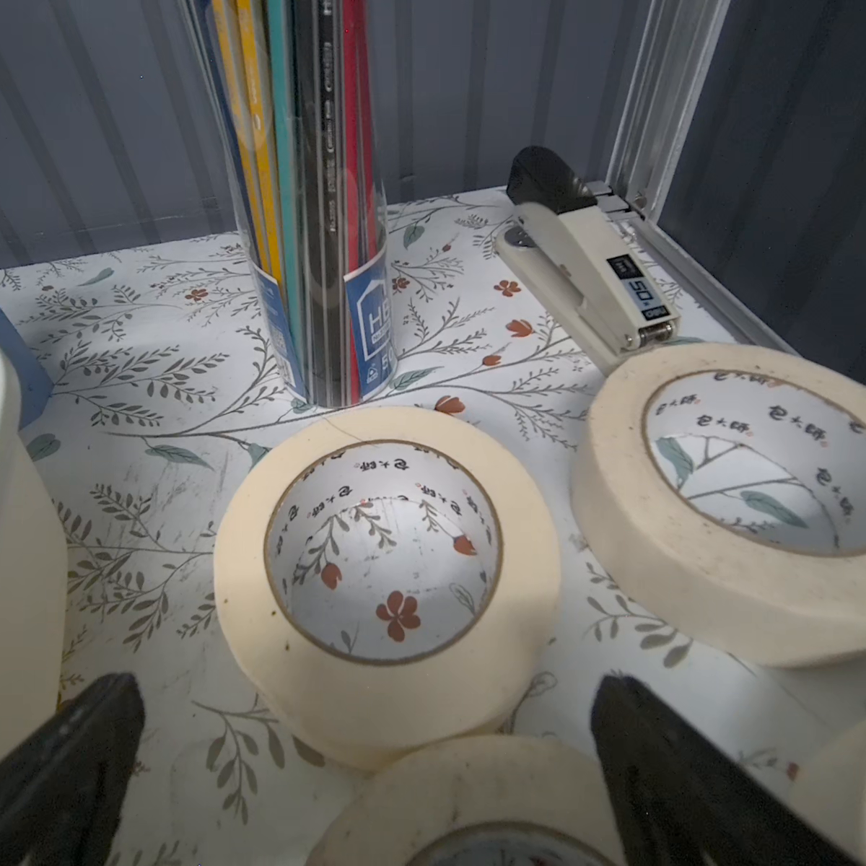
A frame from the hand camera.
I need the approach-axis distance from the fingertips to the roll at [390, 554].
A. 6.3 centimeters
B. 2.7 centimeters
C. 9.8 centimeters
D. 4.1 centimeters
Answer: C
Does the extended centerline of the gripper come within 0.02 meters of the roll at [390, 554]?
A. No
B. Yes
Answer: A
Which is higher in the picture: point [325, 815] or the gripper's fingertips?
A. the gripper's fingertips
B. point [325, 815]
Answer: A
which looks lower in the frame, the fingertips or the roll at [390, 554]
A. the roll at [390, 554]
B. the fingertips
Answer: B
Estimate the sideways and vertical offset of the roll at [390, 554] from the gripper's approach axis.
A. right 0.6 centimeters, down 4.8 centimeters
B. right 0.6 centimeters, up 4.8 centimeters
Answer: A
